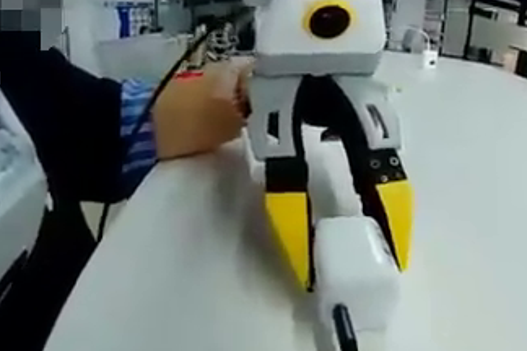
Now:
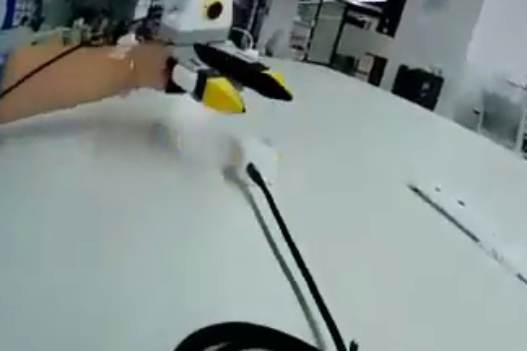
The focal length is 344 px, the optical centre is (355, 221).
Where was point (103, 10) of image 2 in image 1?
[224, 16]
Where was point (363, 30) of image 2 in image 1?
[493, 20]
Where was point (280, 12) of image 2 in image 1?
[408, 7]
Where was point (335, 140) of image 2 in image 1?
out of view
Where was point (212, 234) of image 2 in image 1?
out of view
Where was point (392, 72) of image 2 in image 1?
out of view
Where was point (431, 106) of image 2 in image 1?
out of view
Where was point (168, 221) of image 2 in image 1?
out of view
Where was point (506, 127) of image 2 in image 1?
out of view
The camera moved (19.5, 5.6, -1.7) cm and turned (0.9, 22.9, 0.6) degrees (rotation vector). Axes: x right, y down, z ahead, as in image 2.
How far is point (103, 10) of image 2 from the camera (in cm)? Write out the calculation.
Same point in image 1: (224, 16)
Lens distortion: too large to triangulate
Depth ≈ 431.7 cm
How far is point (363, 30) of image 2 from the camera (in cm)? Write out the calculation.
Same point in image 1: (493, 20)
Lens distortion: too large to triangulate
Depth ≈ 652.4 cm
